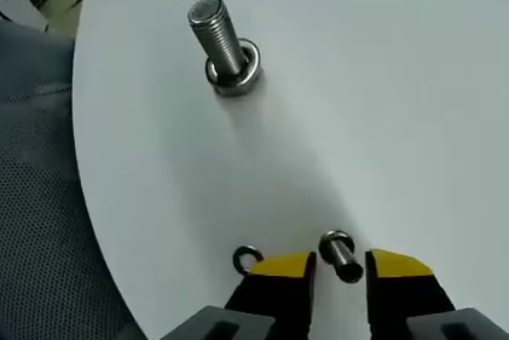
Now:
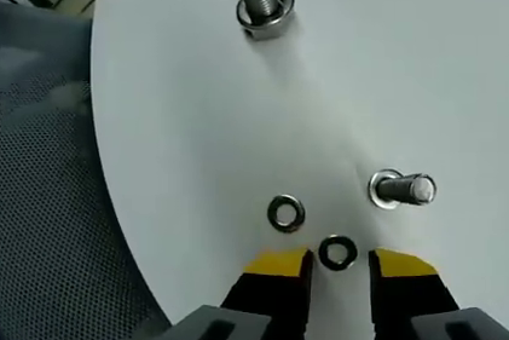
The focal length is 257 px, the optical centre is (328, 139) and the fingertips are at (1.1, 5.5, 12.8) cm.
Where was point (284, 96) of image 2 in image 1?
[254, 153]
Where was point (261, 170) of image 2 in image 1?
[230, 215]
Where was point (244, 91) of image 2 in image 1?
[213, 146]
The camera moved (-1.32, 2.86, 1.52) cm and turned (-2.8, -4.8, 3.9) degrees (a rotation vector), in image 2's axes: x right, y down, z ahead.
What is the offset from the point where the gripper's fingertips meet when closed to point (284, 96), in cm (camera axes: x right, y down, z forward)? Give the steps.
Match in image 1: (254, 153)
Lens distortion: small
With the camera's turn undone = (254, 153) rotated by (2.8, 4.8, -3.9) degrees = (278, 144)
Shift in y = 144 - 96 = 48 px
Pixels from centre = 144 - 139 = 5 px
Depth = (focal length × move down - pixels from centre × move ahead) / shift = (257 × 2.86 - 5 × 1.52) / 48 = (735.02 - 7.6) / 48 = 727.42 / 48 = 15.2 cm
Right of the camera = (x - centre x) × depth / focal length = (284 - 328) × 15.2 / 257 = -2.6 cm
Down from the camera = (y - centre y) × depth / focal length = (96 - 139) × 15.2 / 257 = -2.5 cm
From the fingertips = (right, down, depth) - fingertips = (-2.6, -2.5, 15.2) - (1.1, 5.5, 12.8) = (-3.7, -8.0, 2.4) cm
If I closed now, would that point be between the fingertips? no
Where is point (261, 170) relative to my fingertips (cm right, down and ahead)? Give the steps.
Match in image 1: (230, 215)
Lens distortion: too large to triangulate
Depth by eye ≈ 13.4 cm
Right of the camera = (x - centre x) × depth / focal length = (261 - 328) × 13.4 / 257 = -3.5 cm
Down from the camera = (y - centre y) × depth / focal length = (170 - 139) × 13.4 / 257 = 1.6 cm
From the fingertips = (right, down, depth) - fingertips = (-3.5, 1.6, 13.4) - (1.1, 5.5, 12.8) = (-4.6, -3.9, 0.6) cm
If I closed now, would that point be between the fingertips? no
